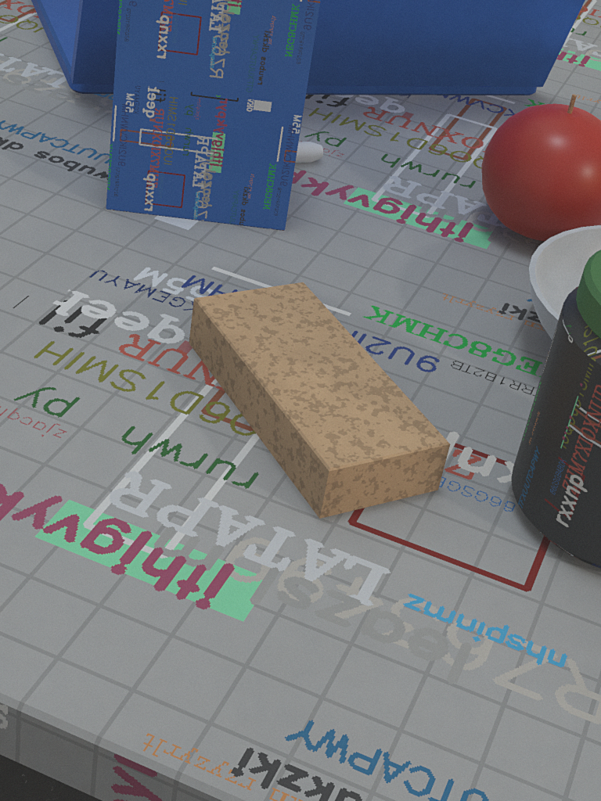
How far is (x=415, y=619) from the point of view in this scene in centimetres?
48.3

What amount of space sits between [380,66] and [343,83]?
2.6cm

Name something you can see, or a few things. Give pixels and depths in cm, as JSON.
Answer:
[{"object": "box", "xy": [317, 399], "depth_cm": 54.2}]

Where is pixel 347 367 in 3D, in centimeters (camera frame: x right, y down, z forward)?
(2.0, -1.4, 56.5)

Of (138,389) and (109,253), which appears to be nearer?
(138,389)

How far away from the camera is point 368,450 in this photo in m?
0.519

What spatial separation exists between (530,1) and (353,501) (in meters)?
0.461

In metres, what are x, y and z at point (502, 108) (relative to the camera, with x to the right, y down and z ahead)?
(0.138, -0.200, 0.897)

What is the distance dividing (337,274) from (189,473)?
0.187 meters

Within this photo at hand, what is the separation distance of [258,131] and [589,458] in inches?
10.84

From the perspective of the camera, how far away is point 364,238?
28.22 inches

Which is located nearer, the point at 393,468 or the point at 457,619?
the point at 457,619

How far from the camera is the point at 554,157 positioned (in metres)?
0.695

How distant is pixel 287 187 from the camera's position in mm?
694

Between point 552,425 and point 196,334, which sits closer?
point 552,425

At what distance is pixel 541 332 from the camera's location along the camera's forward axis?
663 millimetres

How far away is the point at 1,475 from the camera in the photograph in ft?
1.689

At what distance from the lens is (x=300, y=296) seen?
0.607m
